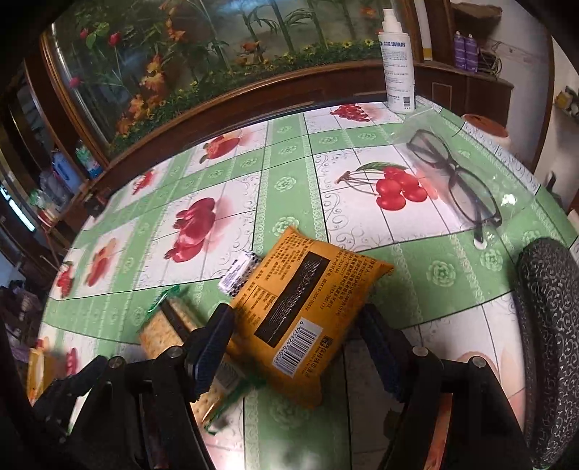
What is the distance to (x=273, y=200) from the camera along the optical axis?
0.206m

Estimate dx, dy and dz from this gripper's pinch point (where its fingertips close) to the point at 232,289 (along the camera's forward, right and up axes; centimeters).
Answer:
(0.8, -4.1, 1.1)

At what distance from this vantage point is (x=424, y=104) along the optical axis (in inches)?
10.03

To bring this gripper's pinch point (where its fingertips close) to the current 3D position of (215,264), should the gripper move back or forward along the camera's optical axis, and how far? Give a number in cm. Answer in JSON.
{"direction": "forward", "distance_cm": 4.9}

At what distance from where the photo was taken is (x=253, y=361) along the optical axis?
10.6cm

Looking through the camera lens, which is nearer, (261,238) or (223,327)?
(223,327)

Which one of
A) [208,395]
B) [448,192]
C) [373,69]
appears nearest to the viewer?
[208,395]

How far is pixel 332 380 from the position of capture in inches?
4.17

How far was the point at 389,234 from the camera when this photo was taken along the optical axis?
0.150 metres

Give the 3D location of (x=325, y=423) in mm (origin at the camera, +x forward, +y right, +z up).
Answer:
(91, 16, -93)

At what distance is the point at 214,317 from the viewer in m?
0.099

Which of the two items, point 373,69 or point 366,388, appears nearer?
point 366,388

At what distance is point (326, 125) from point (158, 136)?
1.025 meters

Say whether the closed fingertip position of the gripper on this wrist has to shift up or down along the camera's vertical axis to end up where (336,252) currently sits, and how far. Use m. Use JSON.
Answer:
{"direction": "up", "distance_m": 0.034}

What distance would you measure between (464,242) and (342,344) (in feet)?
0.377

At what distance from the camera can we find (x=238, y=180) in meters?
0.245

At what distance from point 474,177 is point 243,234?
0.676 feet

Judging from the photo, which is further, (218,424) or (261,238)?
(261,238)

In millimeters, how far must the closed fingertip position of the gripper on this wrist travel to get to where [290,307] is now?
15

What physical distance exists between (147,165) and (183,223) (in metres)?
1.117

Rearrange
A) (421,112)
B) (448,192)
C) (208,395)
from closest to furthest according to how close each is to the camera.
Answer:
(208,395) < (448,192) < (421,112)

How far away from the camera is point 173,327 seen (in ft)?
0.415

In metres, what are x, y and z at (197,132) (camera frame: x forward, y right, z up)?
(0.901, -0.474, 0.565)

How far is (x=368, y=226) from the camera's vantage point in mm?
159

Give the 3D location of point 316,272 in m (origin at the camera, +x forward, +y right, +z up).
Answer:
(0.123, 0.012, -0.013)

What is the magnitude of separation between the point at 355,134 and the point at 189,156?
0.284 meters

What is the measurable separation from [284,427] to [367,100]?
449mm
